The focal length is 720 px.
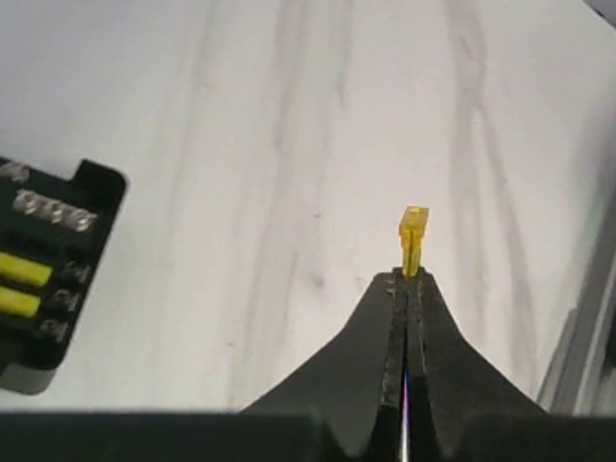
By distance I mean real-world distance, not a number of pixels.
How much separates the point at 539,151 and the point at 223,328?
263 millimetres

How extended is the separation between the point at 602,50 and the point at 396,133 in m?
0.257

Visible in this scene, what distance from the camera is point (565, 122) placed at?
1.653ft

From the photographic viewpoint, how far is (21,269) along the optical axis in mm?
271

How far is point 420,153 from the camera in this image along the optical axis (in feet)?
1.404

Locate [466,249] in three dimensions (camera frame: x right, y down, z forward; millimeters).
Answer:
(92, 11, 410)

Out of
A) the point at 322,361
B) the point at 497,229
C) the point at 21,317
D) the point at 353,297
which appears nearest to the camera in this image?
the point at 322,361

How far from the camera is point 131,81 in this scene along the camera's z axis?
0.368m

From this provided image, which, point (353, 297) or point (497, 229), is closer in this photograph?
point (353, 297)

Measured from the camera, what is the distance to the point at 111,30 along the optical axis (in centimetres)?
37.6

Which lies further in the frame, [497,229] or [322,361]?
[497,229]

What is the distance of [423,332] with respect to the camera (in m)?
0.109

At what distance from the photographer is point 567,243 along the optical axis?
0.447 meters

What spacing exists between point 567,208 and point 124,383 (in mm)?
302

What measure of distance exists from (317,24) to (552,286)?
0.215 metres

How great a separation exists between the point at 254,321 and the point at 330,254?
0.056 meters

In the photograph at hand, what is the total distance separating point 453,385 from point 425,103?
379 mm

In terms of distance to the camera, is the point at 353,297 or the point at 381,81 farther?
the point at 381,81

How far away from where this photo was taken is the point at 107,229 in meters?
0.296

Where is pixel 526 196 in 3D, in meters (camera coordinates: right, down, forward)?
(0.141, -0.022, 0.451)

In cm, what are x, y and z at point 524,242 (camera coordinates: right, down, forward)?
(13.4, 0.7, 43.2)

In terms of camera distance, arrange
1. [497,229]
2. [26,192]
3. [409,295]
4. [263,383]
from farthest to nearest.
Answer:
[497,229] → [263,383] → [26,192] → [409,295]

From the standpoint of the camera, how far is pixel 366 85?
0.435 meters
